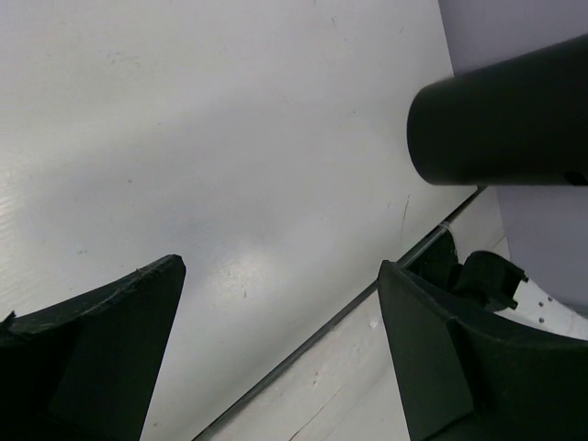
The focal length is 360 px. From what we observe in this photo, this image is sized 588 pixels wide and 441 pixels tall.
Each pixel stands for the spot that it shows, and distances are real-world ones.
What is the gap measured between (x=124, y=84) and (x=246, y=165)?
146 mm

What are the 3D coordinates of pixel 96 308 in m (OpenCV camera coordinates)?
(-0.049, 0.021, 0.090)

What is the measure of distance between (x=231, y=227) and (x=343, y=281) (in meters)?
0.194

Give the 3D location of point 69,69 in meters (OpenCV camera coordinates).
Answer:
(-0.192, -0.132, 0.306)

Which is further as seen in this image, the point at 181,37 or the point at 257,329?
the point at 257,329

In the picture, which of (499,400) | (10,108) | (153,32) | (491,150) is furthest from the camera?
(491,150)

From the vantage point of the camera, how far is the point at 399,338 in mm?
119

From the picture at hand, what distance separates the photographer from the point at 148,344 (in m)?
0.117

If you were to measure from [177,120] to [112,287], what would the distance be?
291mm

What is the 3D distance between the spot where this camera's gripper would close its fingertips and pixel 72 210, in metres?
0.250

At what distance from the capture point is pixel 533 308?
0.486m

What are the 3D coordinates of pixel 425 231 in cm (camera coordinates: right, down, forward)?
(22.9, 1.4, 62.6)

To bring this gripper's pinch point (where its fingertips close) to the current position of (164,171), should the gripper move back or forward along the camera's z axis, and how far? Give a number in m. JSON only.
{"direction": "forward", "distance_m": 0.209}

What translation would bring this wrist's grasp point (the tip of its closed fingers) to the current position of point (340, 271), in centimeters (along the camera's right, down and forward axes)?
(7.1, 5.0, 36.1)

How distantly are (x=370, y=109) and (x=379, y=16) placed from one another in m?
0.140

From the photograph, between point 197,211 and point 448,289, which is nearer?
point 197,211

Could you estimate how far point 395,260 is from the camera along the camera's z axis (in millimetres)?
582

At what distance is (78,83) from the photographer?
310mm

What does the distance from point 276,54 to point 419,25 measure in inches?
12.01

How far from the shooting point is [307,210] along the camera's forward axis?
46.9 centimetres

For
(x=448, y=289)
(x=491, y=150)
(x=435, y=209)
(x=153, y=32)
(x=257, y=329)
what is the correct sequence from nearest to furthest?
(x=153, y=32), (x=257, y=329), (x=491, y=150), (x=448, y=289), (x=435, y=209)

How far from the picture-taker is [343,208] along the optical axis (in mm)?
507

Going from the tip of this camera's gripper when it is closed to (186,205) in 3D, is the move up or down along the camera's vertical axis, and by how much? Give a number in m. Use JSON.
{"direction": "up", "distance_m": 0.036}

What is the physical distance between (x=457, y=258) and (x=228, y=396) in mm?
477

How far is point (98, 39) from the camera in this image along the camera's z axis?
0.318m

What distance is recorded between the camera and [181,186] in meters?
0.369

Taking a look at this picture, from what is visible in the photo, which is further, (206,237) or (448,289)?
(448,289)
